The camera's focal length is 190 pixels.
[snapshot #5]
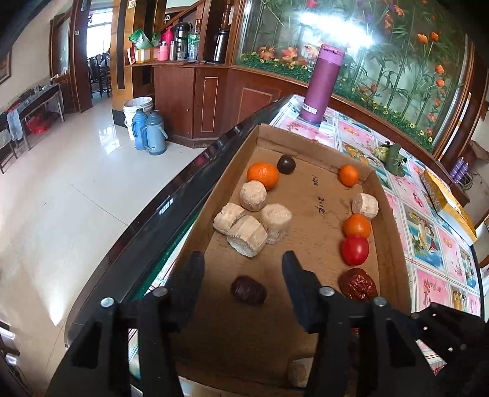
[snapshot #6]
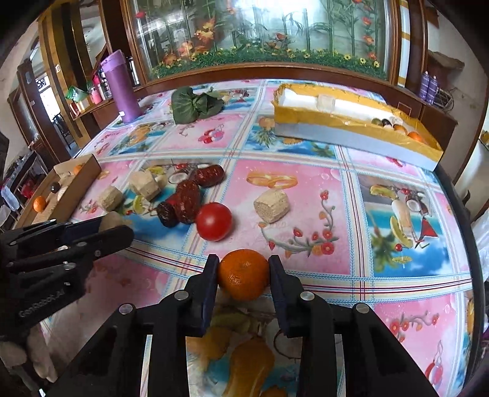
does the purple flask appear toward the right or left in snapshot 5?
Right.
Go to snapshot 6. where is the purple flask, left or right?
Left.
